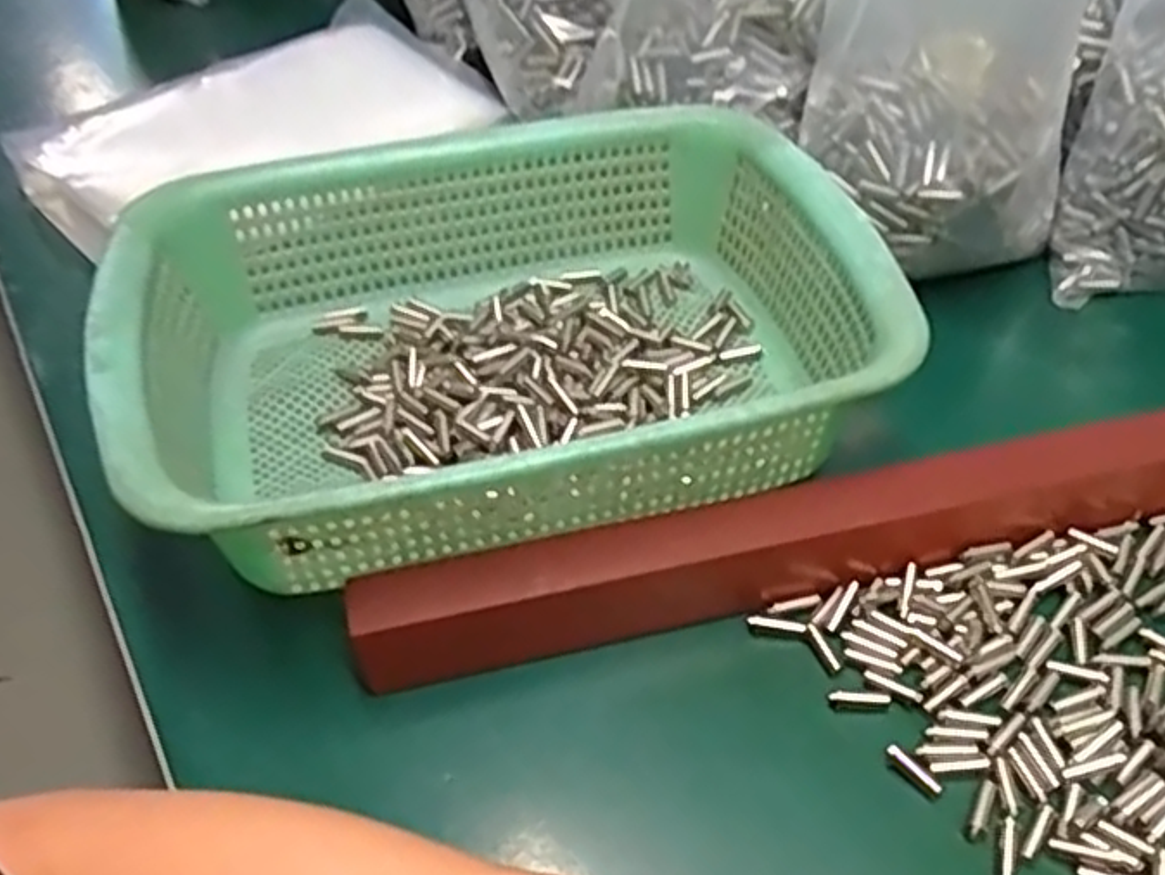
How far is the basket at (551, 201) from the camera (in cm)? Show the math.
Opposite edges: (92, 427), (910, 279)
True size ≈ 34.8 cm
Size in the image = √((910 - 92)² + (427 - 279)²) = 831 px
Focal length ≈ 1030 px
Depth = focal length · true size / size in the image = 1030 · 34.8 / 831 = 43.1 cm
